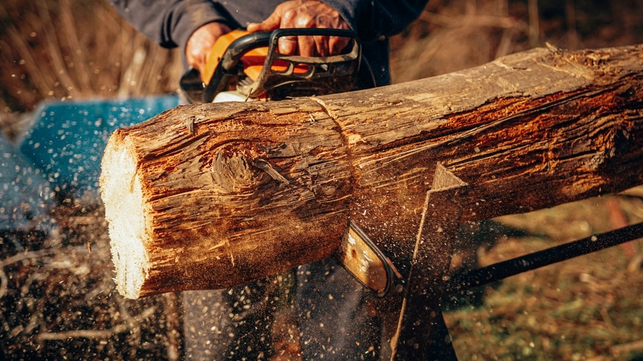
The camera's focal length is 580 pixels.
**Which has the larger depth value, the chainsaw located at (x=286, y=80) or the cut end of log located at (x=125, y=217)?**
the chainsaw

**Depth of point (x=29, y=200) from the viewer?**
129.9 cm

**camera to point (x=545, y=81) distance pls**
96.4 cm

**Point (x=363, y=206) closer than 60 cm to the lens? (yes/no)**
no

